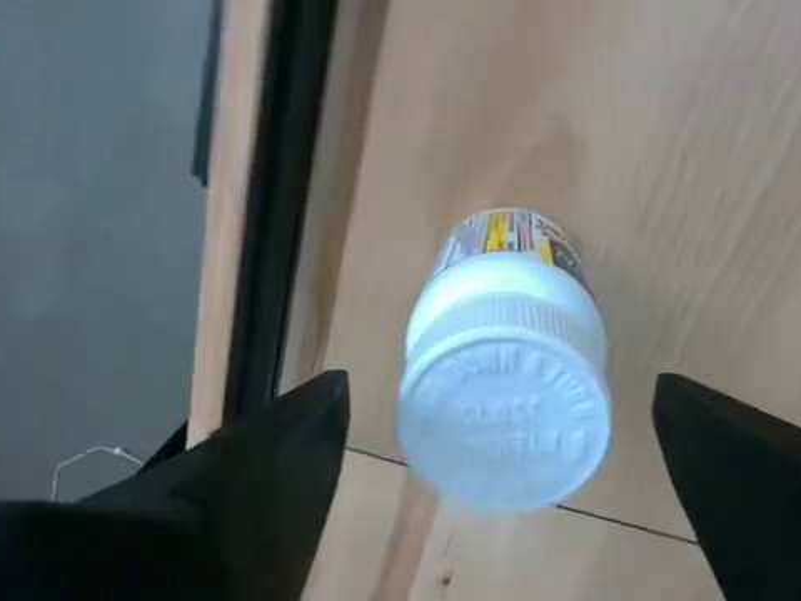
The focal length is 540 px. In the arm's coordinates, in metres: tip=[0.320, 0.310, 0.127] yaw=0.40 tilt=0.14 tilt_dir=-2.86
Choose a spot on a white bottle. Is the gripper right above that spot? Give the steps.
White bottle: pixel (509, 388)
Spot straight below the gripper: (516, 376)
Offset right in the image ≈ -0.001 m
Offset up in the image ≈ -0.003 m
Image right, in the arm's axes = (cos(yaw), sin(yaw)) = (cos(0.40), sin(0.40)) = (0.921, 0.389)
Image up, in the arm's axes = (-sin(yaw), cos(yaw)) = (-0.389, 0.921)
Move = offset right × image right + offset up × image up = -0.001 × (0.921, 0.389) + (-0.003) × (-0.389, 0.921) = (0.000, -0.003) m
Goal = tip + move = (0.320, 0.310) + (0.000, -0.003) = (0.320, 0.307) m
Length of the move = √(0.000² + (-0.003)²) = 0.003 m
Lined up (within 0.02 m)? 0.003 < 0.02, so yes
